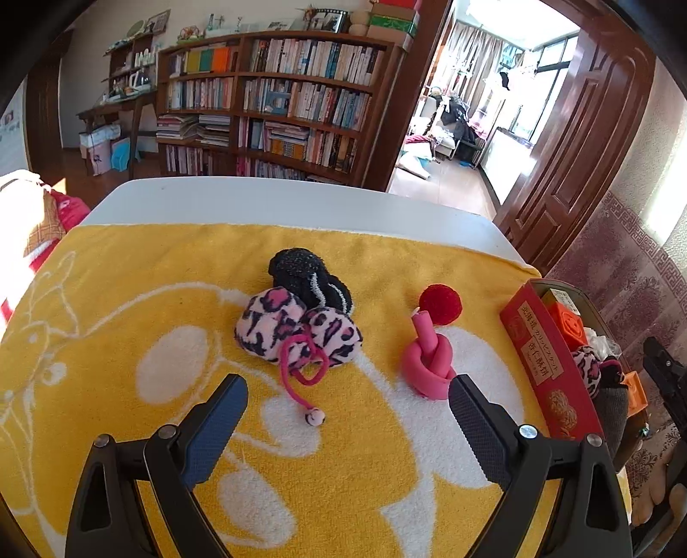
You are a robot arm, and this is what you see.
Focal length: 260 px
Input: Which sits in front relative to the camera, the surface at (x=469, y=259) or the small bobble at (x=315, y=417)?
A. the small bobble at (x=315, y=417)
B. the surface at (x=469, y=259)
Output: A
